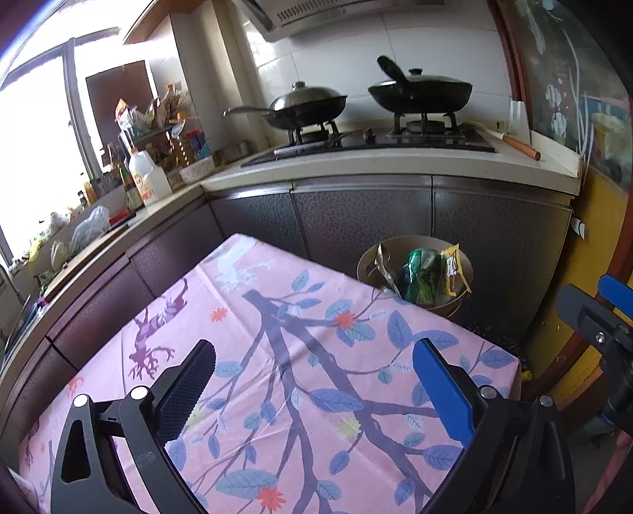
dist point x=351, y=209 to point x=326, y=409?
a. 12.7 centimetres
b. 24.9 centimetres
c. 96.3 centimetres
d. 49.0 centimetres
d
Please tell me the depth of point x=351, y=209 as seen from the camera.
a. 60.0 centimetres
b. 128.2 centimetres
a
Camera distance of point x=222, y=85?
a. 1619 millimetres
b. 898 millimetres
b
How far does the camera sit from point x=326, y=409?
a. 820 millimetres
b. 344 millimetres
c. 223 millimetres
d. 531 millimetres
c
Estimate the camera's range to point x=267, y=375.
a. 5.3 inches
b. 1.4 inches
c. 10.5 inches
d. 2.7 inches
c
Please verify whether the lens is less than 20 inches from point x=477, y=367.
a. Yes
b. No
a
